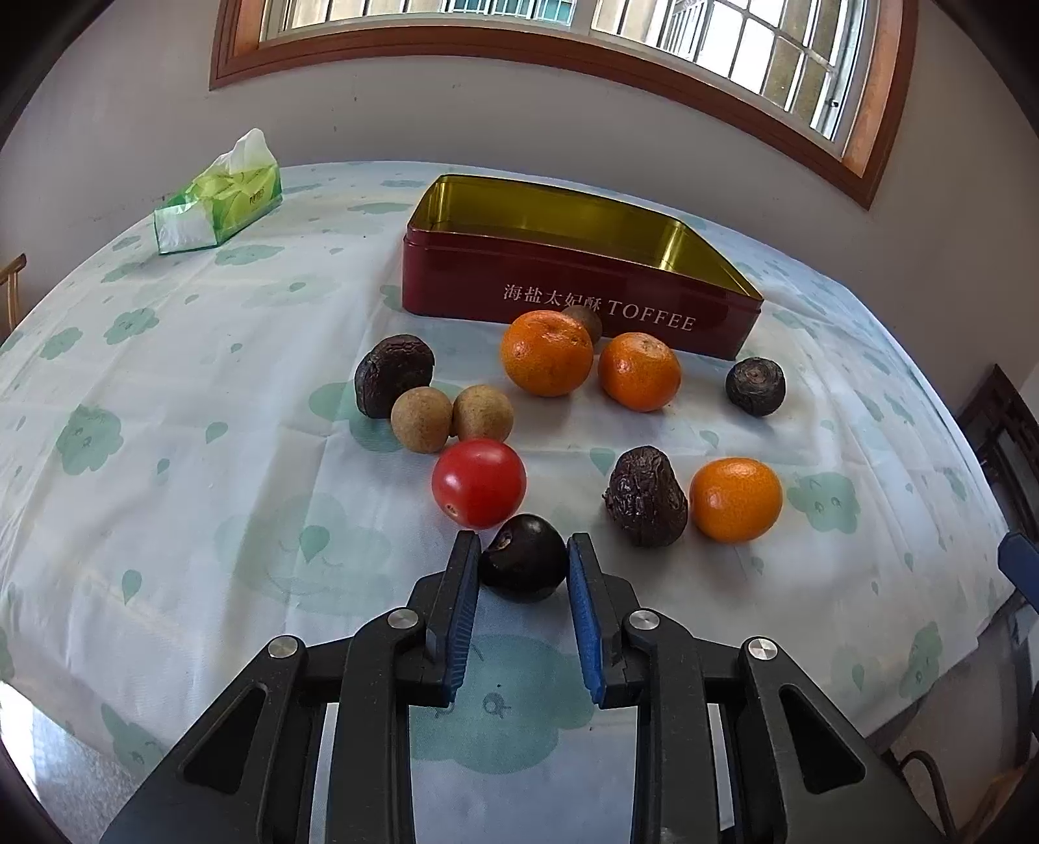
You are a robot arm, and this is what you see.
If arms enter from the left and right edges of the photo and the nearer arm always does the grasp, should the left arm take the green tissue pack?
Yes
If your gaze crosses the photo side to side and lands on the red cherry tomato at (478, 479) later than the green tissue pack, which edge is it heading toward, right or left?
Right
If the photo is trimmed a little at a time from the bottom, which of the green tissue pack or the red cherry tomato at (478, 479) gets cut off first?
The red cherry tomato
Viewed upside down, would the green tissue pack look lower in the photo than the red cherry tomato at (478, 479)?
Yes
